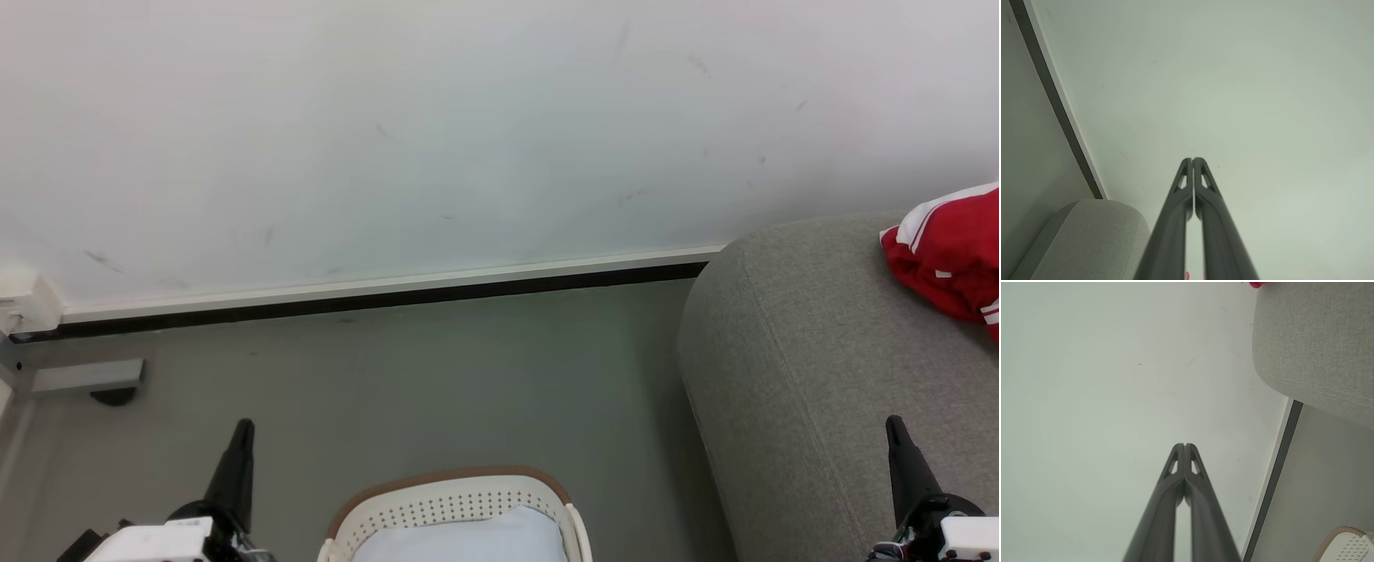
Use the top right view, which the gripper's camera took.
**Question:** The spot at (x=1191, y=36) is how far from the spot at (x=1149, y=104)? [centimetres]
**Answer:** 24.3cm.

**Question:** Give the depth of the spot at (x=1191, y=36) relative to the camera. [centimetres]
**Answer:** 52.6cm.

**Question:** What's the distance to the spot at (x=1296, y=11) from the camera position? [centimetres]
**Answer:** 48.1cm.

